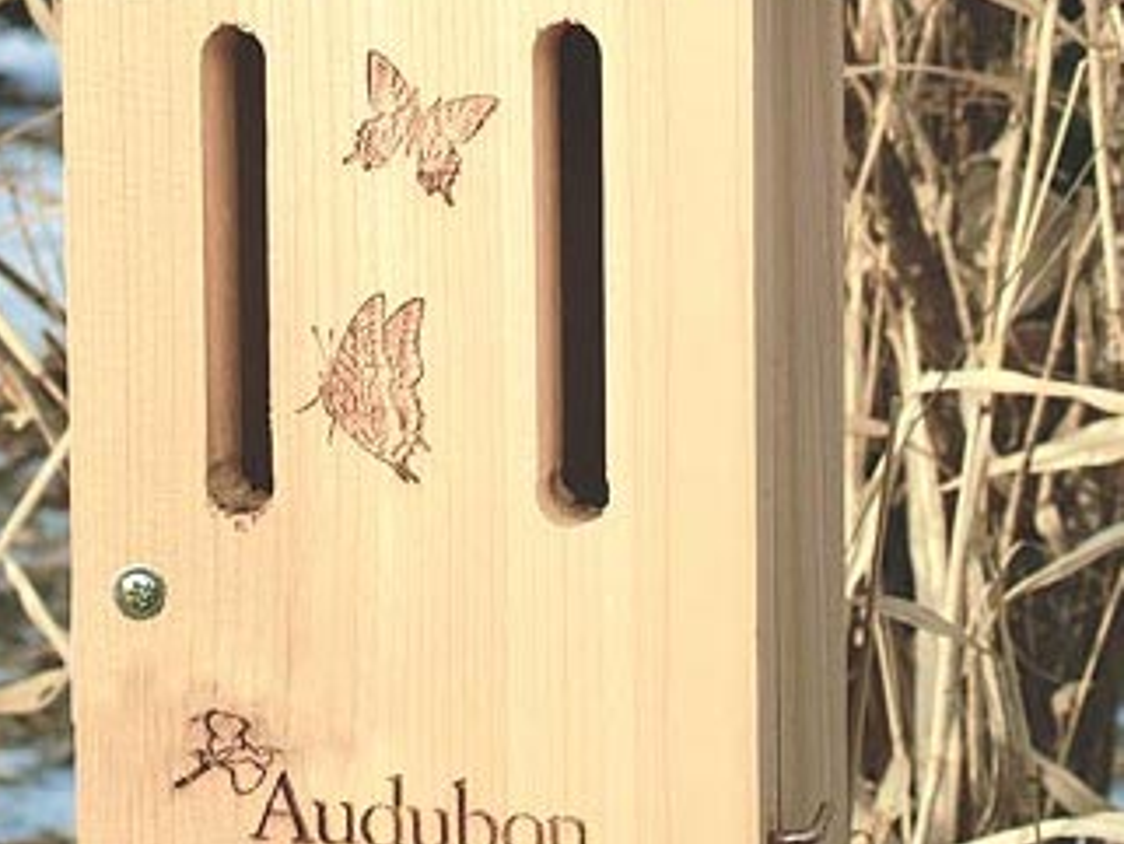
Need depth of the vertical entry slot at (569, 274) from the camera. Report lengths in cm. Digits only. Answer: 84.1
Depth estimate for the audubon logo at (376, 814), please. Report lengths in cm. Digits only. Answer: 80.0
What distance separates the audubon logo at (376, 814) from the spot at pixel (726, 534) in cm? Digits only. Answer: 7.0
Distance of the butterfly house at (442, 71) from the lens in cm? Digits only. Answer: 78.5
